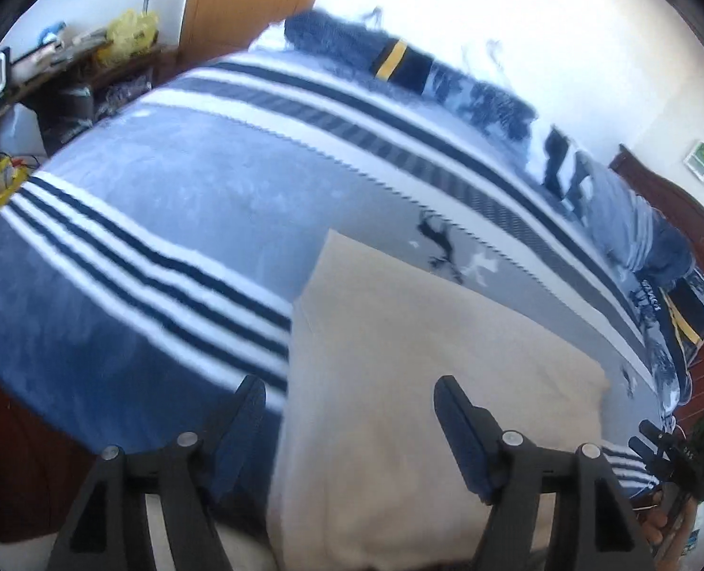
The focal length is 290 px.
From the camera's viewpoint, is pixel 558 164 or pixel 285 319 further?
pixel 558 164

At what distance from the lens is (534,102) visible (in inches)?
30.00

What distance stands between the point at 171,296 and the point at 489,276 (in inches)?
14.80

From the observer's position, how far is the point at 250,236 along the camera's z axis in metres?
0.269

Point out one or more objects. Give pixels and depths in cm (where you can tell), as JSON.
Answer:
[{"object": "blue striped bedspread", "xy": [155, 212], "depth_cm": 24.3}, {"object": "dark wooden headboard", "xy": [677, 208]}, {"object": "cream knitted garment", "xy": [416, 388], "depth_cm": 23.1}]

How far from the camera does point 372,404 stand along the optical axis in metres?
0.209

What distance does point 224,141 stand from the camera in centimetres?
33.8

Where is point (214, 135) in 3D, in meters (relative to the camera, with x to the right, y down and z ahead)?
(-0.193, -0.214, 0.340)

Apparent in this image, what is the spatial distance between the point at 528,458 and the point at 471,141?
829mm

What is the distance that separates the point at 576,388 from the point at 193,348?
1.427ft

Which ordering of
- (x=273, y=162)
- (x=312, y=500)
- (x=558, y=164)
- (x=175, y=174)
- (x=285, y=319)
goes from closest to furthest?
(x=312, y=500) < (x=285, y=319) < (x=175, y=174) < (x=273, y=162) < (x=558, y=164)

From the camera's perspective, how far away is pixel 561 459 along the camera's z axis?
0.058 m

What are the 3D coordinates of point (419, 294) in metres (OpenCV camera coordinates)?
(0.067, 0.008, 0.285)

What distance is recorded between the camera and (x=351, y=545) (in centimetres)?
14.7

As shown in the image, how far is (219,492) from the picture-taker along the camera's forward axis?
0.059m

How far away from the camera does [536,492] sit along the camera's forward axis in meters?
0.046

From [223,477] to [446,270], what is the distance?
1.079ft

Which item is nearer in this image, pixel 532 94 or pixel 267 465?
pixel 267 465
